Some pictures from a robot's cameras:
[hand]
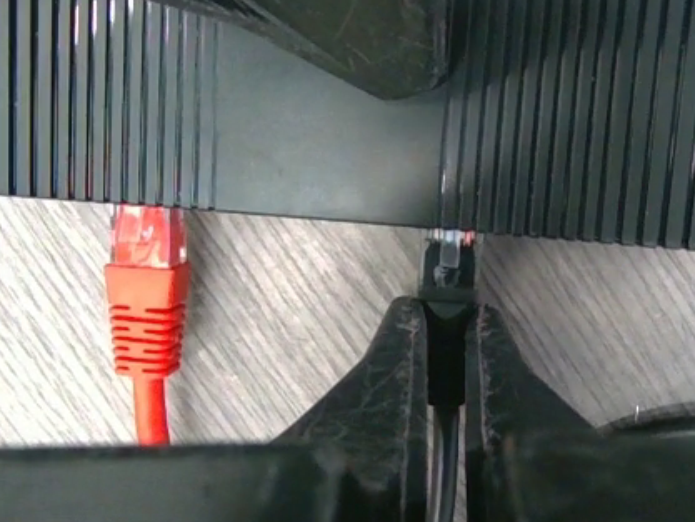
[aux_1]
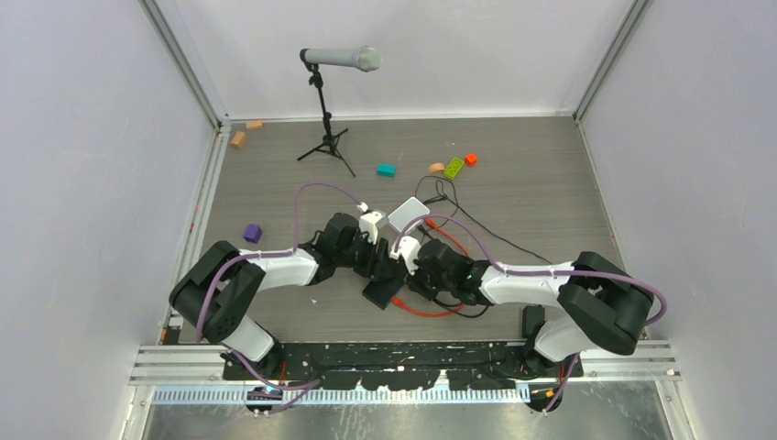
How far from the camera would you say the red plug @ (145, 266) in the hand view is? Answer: 14.1 cm.
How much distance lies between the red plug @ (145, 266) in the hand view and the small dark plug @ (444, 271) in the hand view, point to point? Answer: 5.5 cm.
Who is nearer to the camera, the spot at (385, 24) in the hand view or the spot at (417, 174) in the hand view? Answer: The spot at (385, 24) in the hand view.
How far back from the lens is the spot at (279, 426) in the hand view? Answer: 16.0 cm.
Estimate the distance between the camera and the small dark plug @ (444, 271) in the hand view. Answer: 13.0 cm.
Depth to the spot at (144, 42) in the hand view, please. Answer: 12.6 cm.
